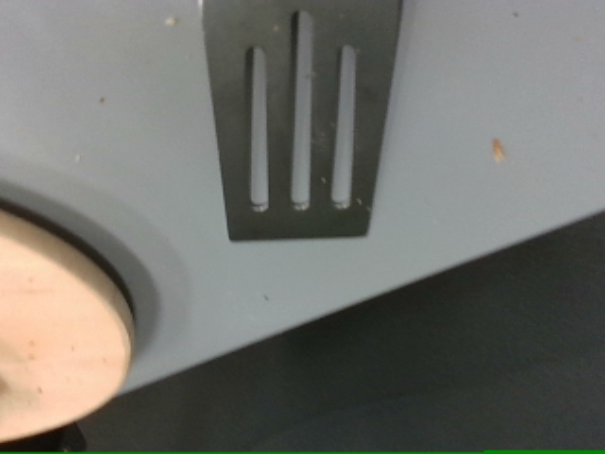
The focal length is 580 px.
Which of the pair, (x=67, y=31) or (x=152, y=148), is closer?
(x=67, y=31)

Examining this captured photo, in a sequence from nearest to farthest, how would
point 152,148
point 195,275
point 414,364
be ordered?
point 152,148, point 195,275, point 414,364

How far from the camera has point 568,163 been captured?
0.161 meters

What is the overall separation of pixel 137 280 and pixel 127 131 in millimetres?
56

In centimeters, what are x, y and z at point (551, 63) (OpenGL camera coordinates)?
(5.7, 3.9, -14.0)

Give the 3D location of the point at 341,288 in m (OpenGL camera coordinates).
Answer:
(0.010, -0.021, -0.192)

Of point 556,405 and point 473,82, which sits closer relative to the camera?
point 473,82

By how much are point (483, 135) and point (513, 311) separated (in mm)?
214

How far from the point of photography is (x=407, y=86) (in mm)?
142

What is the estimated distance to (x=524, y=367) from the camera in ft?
1.039

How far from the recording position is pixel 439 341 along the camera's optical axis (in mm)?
346

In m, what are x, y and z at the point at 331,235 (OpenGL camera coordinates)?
(0.006, -0.003, -0.174)

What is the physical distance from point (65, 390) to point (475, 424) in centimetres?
21.1

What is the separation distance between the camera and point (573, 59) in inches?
5.49

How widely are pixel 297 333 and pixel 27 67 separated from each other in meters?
0.285

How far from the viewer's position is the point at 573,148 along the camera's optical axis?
6.19 inches

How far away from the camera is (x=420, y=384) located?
334mm

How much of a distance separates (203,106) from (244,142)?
13 millimetres

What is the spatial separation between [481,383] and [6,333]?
24.3cm

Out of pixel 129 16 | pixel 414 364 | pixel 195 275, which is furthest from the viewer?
pixel 414 364

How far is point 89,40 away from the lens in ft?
0.427

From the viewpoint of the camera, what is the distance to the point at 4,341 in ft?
0.560

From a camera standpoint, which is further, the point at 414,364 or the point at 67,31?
the point at 414,364
